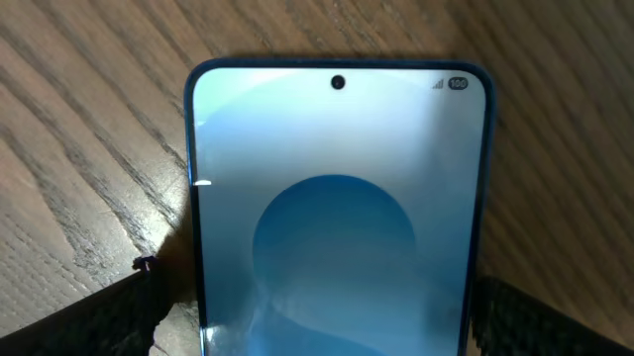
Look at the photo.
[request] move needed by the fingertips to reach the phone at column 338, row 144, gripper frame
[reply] Roughly 0.6 centimeters right, 4.3 centimeters up and 0.9 centimeters forward.
